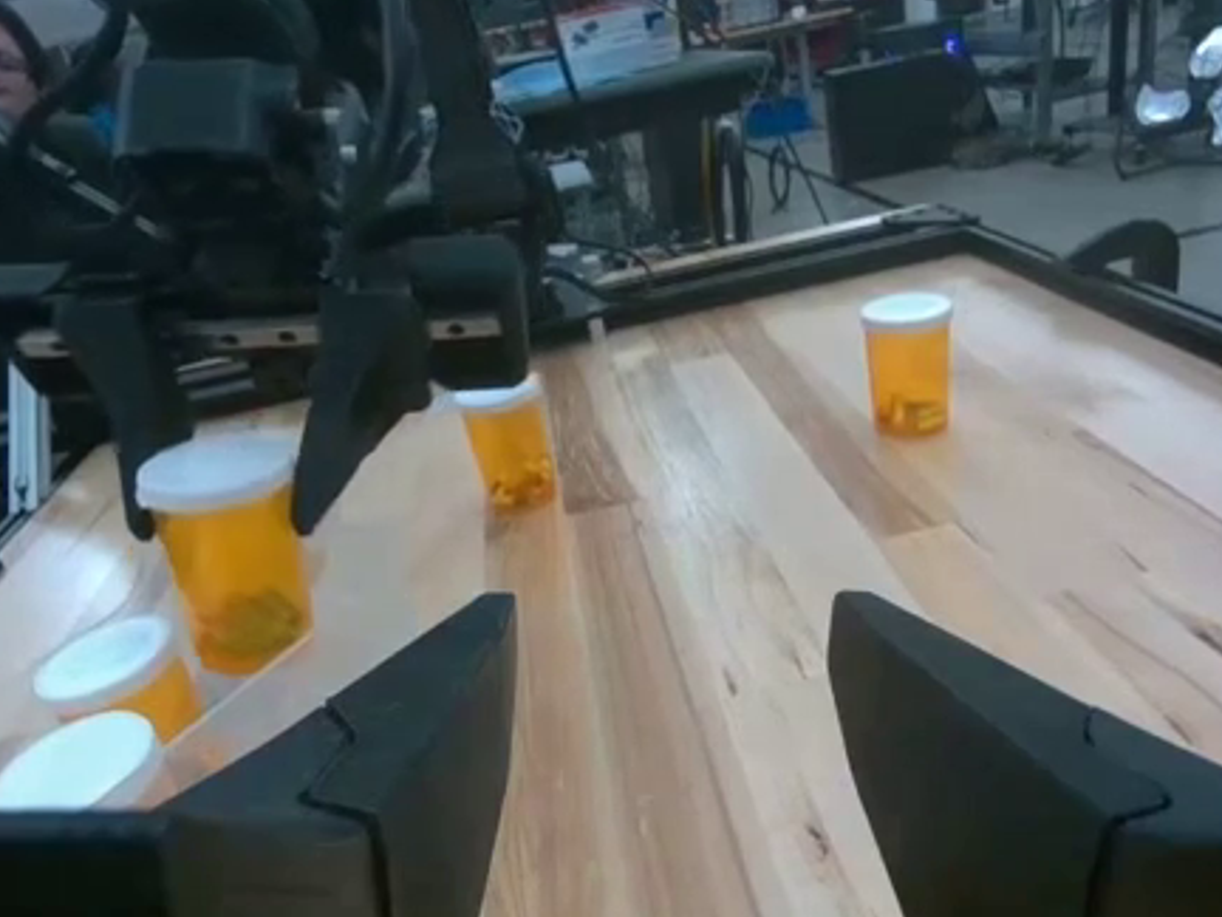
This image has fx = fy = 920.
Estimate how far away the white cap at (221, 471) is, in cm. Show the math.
Physical size ≈ 4.6 cm
Edge pixels: (138, 483), (292, 461)
Size in the image = sqrt((292 - 138)^2 + (483 - 461)^2) = 156 px
Distance = focal length * physical size / size in the image = 920 * 4.6 / 156 = 27.1 cm
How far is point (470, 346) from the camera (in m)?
0.325
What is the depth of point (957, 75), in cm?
395.0
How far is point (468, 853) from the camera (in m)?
0.082
